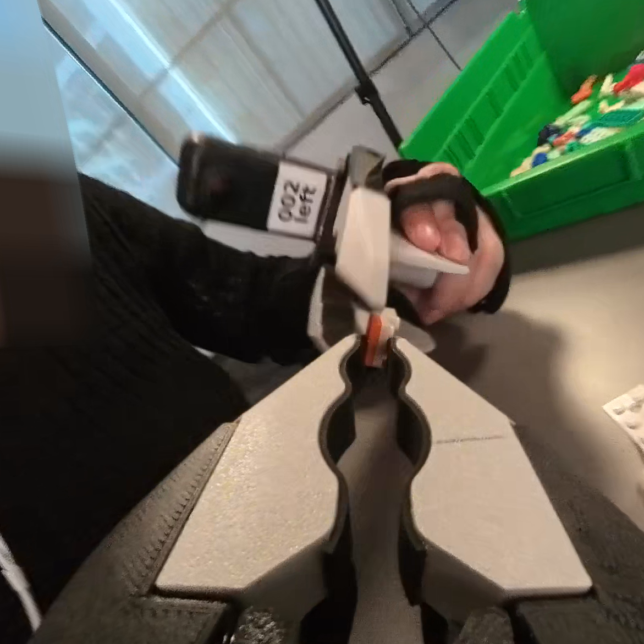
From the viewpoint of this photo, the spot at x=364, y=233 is 16.8 centimetres away.
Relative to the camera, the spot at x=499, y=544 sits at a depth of 6.3 centimetres.
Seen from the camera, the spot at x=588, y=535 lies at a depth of 6.3 centimetres.
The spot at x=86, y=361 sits 28.1 centimetres from the camera.
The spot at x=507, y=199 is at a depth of 30.2 centimetres.
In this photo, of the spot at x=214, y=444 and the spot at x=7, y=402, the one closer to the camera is the spot at x=214, y=444.
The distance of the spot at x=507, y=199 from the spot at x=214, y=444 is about 28.0 centimetres.
